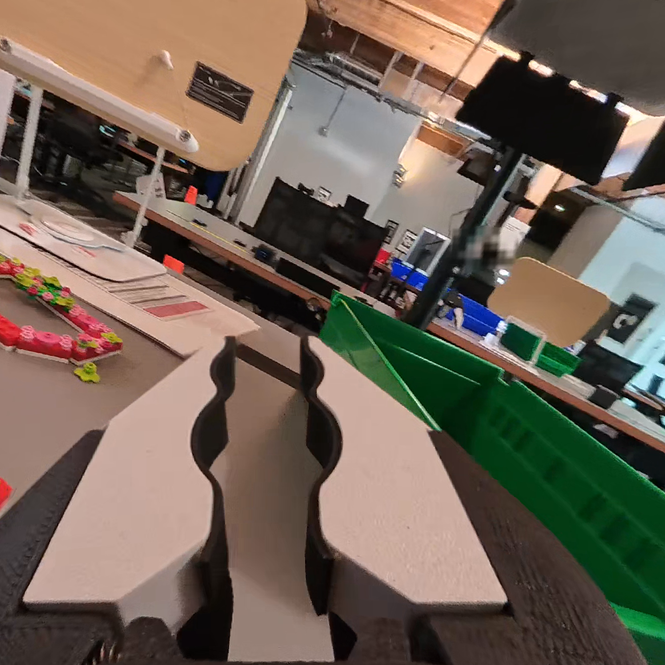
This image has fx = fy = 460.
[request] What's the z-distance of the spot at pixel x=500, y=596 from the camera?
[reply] 0.065 m.
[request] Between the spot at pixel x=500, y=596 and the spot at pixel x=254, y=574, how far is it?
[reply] 0.182 m.
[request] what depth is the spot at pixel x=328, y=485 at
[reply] 0.080 m.
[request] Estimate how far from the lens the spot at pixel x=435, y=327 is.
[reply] 1.712 m.
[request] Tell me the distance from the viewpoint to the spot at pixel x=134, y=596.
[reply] 0.057 m.
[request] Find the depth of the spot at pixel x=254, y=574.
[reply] 0.213 m.
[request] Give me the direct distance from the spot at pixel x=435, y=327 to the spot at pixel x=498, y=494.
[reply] 1.659 m.
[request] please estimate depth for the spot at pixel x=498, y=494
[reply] 0.083 m.
